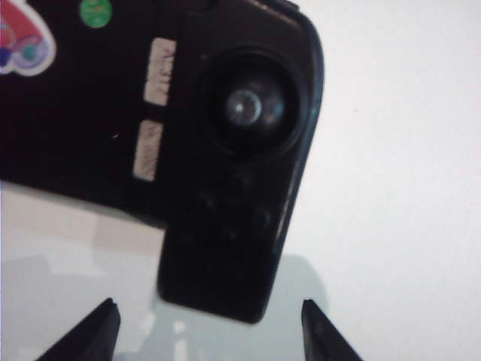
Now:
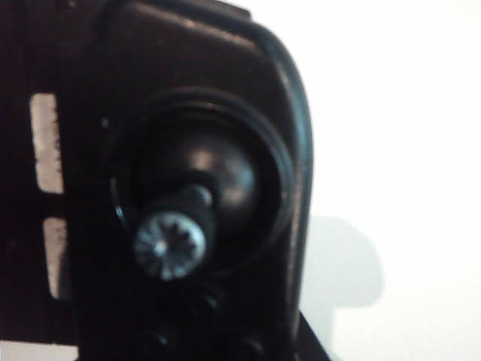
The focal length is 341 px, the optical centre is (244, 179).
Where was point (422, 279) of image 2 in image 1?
[383, 226]
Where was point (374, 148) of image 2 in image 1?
[360, 119]
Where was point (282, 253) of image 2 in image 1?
[291, 158]
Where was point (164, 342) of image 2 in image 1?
[210, 204]
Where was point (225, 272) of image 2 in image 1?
[255, 165]
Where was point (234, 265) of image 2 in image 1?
[261, 161]
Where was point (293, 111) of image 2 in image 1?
[312, 68]
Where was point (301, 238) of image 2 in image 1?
[304, 151]
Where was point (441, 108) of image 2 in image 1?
[408, 96]
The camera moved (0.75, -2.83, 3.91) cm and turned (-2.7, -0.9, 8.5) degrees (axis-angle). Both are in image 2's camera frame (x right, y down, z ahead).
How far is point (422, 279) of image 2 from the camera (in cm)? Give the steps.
In image 1: (383, 226)
Lens distortion: small
Without the rotation = (383, 226) rotated by (2.7, 0.9, -8.5) degrees = (393, 189)
Disparity in y = 189 − 279 = -90 px
Pixels from centre = 189 − 179 = 10 px
Depth = (focal length × move down − pixels from centre × move ahead) ÷ disparity = (341 × (-2.83) − 10 × 3.91) ÷ (-90) = (-965.03 − 39.1) ÷ (-90) = -1004.13 ÷ (-90) = 11.2 cm
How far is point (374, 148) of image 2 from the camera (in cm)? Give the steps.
In image 1: (360, 119)
Lens distortion: small
Without the rotation = (360, 119) rotated by (2.7, 0.9, -8.5) degrees = (356, 85)
Disparity in y = 85 − 148 = -63 px
Pixels from centre = 85 − 179 = -94 px
Depth = (focal length × move down − pixels from centre × move ahead) ÷ disparity = (341 × (-2.83) − (-94) × 3.91) ÷ (-63) = (-965.03 − (-367.54)) ÷ (-63) = -597.49 ÷ (-63) = 9.5 cm
